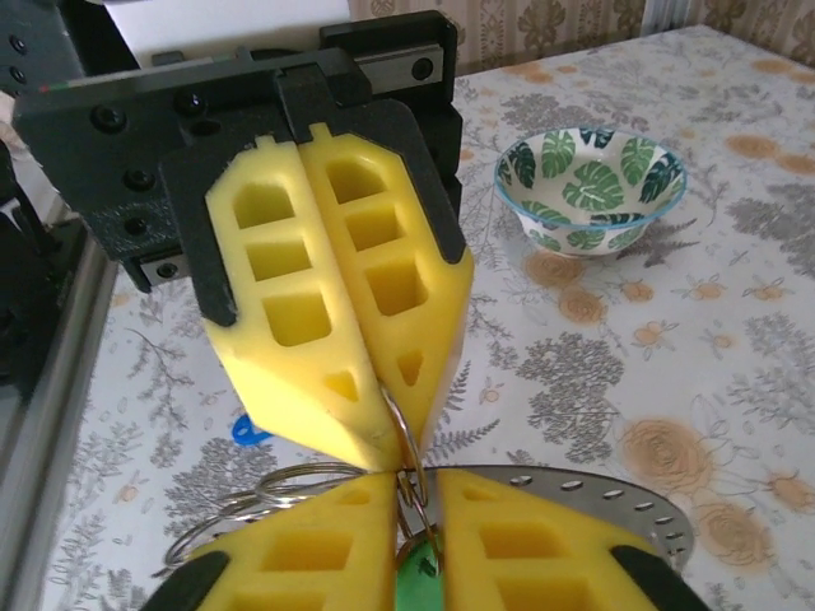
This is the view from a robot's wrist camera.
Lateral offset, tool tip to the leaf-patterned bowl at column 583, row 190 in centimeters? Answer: right by 13.4 centimeters
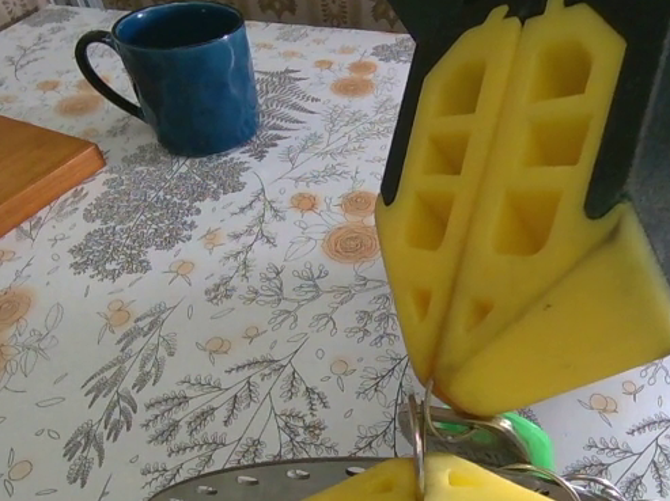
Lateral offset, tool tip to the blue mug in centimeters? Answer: left by 15.1 centimeters
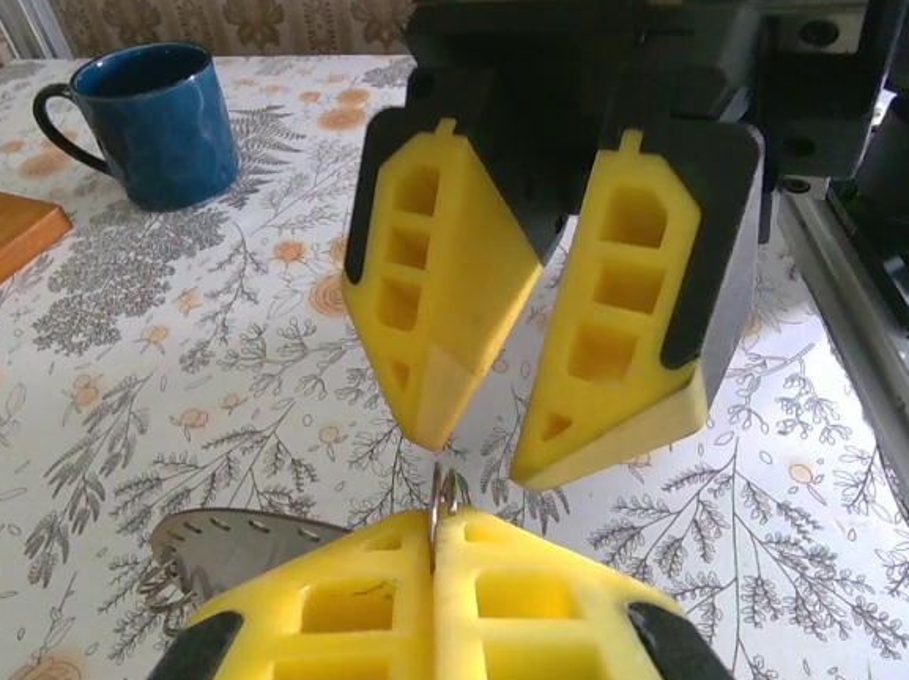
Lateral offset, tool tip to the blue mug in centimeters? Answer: left by 16.5 centimeters
